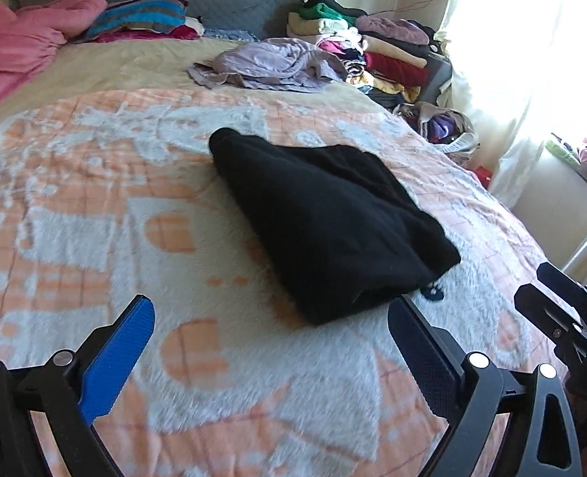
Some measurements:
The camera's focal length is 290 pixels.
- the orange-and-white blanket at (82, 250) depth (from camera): 203 millimetres
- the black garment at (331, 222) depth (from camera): 220 millimetres
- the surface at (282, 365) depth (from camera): 188 millimetres
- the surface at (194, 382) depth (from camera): 162 millimetres
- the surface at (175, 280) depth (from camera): 216 millimetres
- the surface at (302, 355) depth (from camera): 197 millimetres
